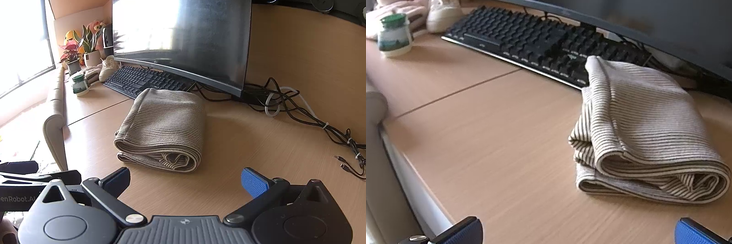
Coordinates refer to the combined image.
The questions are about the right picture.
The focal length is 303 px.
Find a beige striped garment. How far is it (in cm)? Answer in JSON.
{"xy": [641, 131], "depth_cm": 29.4}
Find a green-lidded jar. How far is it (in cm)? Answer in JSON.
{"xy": [393, 35], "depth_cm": 47.6}
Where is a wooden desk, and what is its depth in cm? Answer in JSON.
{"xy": [496, 138], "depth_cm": 34.6}
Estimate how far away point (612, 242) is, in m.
0.257
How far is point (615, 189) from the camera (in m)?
0.284
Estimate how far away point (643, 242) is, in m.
0.260
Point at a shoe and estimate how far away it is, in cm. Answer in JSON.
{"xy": [443, 5], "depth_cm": 60.0}
